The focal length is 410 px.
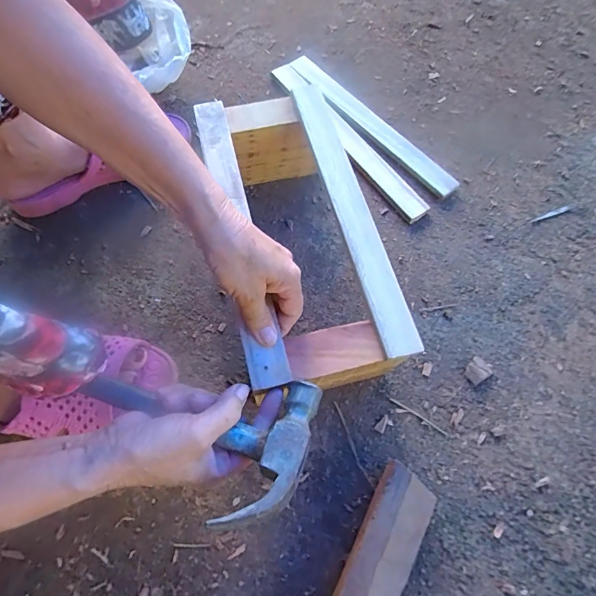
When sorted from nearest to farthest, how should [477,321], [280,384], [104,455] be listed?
1. [104,455]
2. [280,384]
3. [477,321]

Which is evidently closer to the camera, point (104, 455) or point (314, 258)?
point (104, 455)

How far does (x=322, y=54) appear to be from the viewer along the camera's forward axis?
2.203 feet

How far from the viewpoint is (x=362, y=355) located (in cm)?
36.9

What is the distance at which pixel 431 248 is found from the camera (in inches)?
20.89

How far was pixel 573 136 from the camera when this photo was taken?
621mm

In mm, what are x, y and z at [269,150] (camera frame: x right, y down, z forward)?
(-36, -186, 500)

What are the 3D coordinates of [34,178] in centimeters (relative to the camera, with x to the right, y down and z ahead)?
(-33.1, -15.1, 49.2)

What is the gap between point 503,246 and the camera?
54.0 cm

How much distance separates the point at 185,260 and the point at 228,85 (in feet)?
1.05

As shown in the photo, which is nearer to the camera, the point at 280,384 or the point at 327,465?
the point at 280,384

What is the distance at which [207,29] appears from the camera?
68.7cm

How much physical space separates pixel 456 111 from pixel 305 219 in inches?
12.52

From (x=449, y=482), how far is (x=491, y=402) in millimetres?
99

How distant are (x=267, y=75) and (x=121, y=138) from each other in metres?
0.45

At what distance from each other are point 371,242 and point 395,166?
23.0 cm

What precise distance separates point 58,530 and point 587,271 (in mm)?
668

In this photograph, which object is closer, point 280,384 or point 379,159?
point 280,384

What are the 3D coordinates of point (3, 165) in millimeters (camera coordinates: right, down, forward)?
(-342, -154, 452)

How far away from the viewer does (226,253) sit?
0.30 metres

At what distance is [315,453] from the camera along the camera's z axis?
436 millimetres

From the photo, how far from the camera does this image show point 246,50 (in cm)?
67.2

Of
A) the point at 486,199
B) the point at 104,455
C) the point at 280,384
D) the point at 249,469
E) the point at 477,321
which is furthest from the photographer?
the point at 486,199
